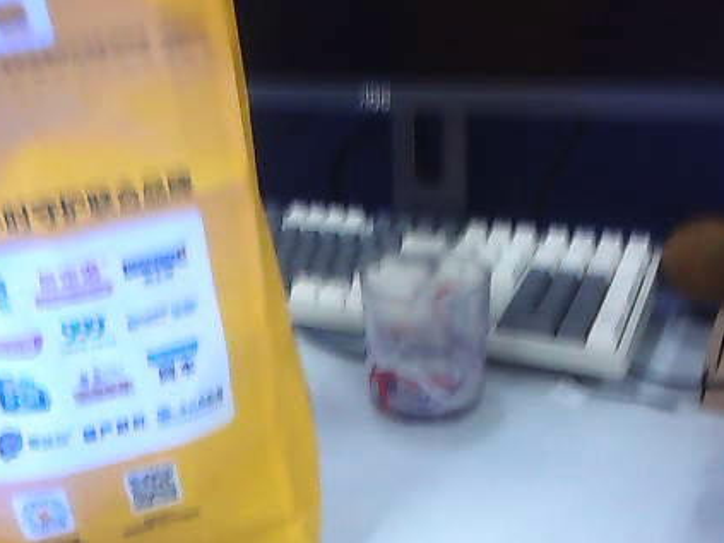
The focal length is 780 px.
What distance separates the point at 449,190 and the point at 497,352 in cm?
18.0

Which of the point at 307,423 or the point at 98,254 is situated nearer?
the point at 98,254

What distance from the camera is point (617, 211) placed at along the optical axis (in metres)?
0.647

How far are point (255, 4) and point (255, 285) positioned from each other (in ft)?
1.104

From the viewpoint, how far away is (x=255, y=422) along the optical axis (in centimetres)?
30.8

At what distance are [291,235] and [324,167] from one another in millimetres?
119

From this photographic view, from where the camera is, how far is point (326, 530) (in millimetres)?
401

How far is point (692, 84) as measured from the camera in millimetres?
462

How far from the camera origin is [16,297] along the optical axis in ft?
0.826

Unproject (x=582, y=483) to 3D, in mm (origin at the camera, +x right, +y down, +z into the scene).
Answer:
(120, 116, 428)

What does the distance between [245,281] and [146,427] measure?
67mm

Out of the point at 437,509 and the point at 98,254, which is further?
the point at 437,509

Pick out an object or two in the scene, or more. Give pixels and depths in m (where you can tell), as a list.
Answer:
- clear cup (425, 333)
- bag (50, 297): 0.254 m

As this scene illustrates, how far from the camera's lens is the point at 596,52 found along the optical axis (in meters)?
0.477

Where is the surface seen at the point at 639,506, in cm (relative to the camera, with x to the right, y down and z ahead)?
(14.4, 12.2, 41.0)

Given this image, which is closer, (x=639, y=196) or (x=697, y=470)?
(x=697, y=470)

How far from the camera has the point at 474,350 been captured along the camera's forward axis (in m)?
0.481

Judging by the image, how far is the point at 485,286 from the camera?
0.478m
